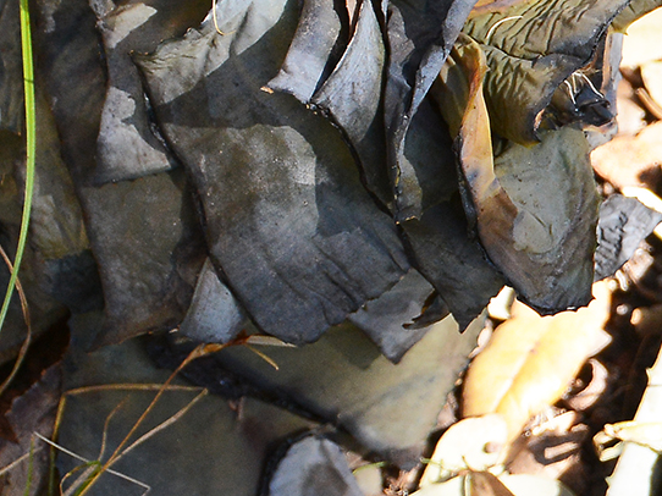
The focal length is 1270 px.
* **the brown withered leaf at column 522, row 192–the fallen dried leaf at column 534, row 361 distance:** 0.132 m
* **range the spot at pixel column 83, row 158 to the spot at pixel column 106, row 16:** 0.037 m
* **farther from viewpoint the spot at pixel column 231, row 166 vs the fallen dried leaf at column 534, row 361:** the fallen dried leaf at column 534, row 361
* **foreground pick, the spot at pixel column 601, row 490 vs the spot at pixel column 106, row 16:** the spot at pixel column 106, row 16
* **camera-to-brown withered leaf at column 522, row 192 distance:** 0.303 m
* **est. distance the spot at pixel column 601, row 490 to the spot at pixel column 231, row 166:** 0.187 m
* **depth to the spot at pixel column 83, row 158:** 0.326 m
